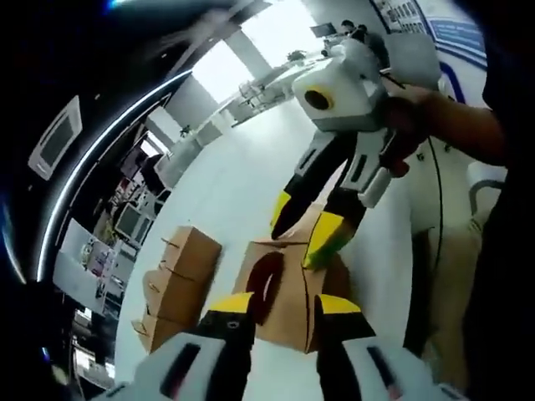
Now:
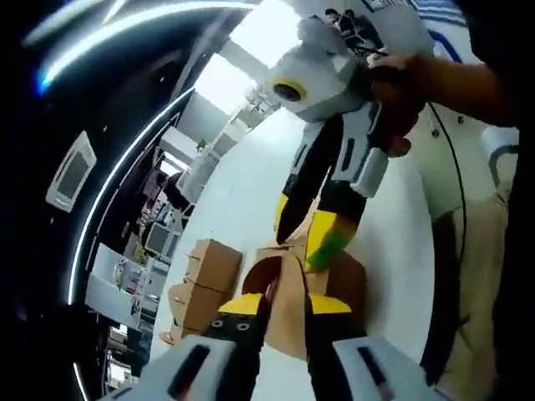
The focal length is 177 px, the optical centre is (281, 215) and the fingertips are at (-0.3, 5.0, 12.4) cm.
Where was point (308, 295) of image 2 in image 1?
[316, 294]
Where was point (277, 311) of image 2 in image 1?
[270, 305]
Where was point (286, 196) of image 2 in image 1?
[288, 195]
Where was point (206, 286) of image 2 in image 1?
[183, 276]
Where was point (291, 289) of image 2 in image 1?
[286, 285]
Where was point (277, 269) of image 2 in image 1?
[280, 263]
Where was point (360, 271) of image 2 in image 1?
[346, 273]
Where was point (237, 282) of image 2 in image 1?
[214, 275]
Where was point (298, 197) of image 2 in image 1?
[299, 197]
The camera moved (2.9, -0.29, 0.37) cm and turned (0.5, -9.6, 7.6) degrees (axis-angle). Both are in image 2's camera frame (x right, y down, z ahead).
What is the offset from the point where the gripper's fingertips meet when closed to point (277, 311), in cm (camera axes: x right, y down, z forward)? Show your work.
Match in image 1: (270, 305)
Lens distortion: large, but it has little effect on this depth
Without the rotation = (270, 305) rotated by (-0.5, 9.6, -7.6) degrees = (312, 306)
Disparity in x = 312 - 277 = 35 px
Pixels from centre = 312 - 281 = 31 px
Depth = (focal length * move right - pixels from centre * move ahead) / disparity = (177 * 2.9 - 31 * 0.37) / 35 = (513.3 - 11.47) / 35 = 501.83 / 35 = 14.3 cm
Right of the camera: about -0.4 cm
Down from the camera: about 8.7 cm
From the fingertips = (right, down, depth) - fingertips = (-0.4, 8.7, 14.3) - (-0.3, 5.0, 12.4) = (-0.1, 3.7, 1.9) cm
If I closed now, would that point be between the fingertips? no
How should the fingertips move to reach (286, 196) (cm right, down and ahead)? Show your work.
Match in image 1: (288, 195)
Lens distortion: small
Without the rotation = (288, 195) rotated by (-0.5, 9.6, -7.6) degrees = (315, 193)
Disparity in x = 315 - 286 = 29 px
Pixels from centre = 315 - 281 = 34 px
Depth = (focal length * move right - pixels from centre * move ahead) / disparity = (177 * 2.9 - 34 * 0.37) / 29 = (513.3 - 12.58) / 29 = 500.72 / 29 = 17.3 cm
Right of the camera = (x - centre x) * depth / focal length = (286 - 281) * 17.3 / 177 = 0.5 cm
Down from the camera = (y - centre y) * depth / focal length = (196 - 215) * 17.3 / 177 = -1.9 cm
From the fingertips = (right, down, depth) - fingertips = (0.5, -1.9, 17.3) - (-0.3, 5.0, 12.4) = (0.8, -6.9, 4.9) cm
If I closed now, would that point be between the fingertips? no
